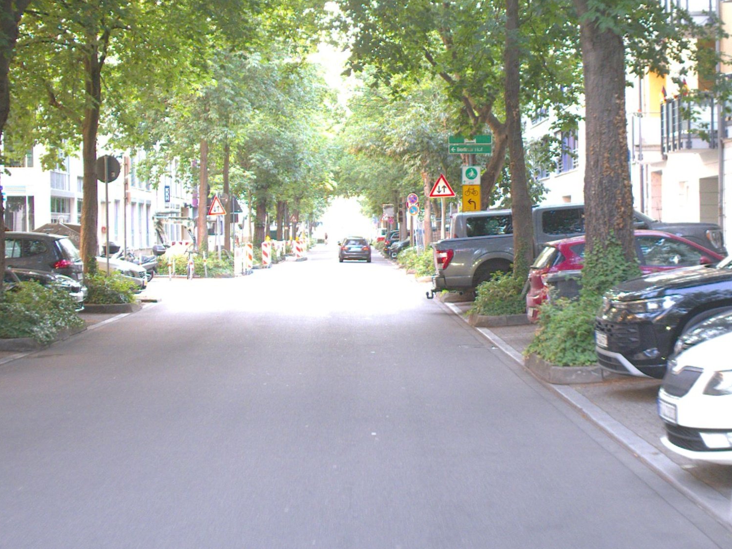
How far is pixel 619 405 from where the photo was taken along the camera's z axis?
1502 centimetres

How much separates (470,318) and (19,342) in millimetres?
9443

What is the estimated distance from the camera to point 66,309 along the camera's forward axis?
26.6m

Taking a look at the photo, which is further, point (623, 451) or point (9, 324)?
point (9, 324)

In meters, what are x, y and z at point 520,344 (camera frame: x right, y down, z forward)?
(2.18, 0.99, 23.89)

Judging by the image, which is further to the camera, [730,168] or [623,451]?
[730,168]

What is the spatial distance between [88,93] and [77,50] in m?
7.18

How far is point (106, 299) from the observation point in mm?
34928

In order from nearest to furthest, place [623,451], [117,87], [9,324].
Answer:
[623,451]
[9,324]
[117,87]

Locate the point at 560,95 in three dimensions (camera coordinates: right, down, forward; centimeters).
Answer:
(363, -333, 3151)

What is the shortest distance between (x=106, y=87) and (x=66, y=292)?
9.00 metres

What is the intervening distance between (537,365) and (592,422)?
5797 millimetres

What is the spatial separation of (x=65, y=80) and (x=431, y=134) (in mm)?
17324

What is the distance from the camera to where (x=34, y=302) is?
83.1ft

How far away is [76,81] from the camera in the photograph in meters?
40.0

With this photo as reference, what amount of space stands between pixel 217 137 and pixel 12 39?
1429 inches

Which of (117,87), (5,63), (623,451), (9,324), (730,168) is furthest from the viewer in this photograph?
(730,168)

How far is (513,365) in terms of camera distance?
19959mm

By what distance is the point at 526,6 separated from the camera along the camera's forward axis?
94.3 ft

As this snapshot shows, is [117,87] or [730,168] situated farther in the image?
[730,168]

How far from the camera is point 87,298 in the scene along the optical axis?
2867cm

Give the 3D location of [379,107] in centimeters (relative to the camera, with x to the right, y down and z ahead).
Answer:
(49, -623, 6340)

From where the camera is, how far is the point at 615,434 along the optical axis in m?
13.3
